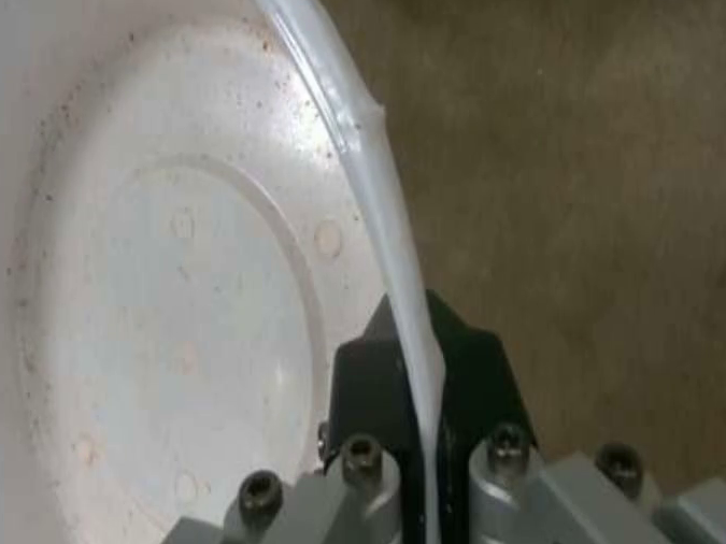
Relative to the camera, the surface at column 655, row 302 sits at a depth of 656 mm.
Relative to the camera, the surface at column 98, row 70 sits at a depth of 200 mm.
Relative to the camera, the surface at column 597, row 92 sits at a depth of 650 mm.
Relative to the camera, the surface at column 447, row 8 sits at a depth of 717 mm.
Relative to the camera, the surface at column 15, row 310 sits at a depth of 225 mm.
Relative to the camera, the surface at column 137, row 342 sits at a depth of 216 mm.
From the surface at column 137, row 342 to the surface at column 15, row 310 it is 58 mm.
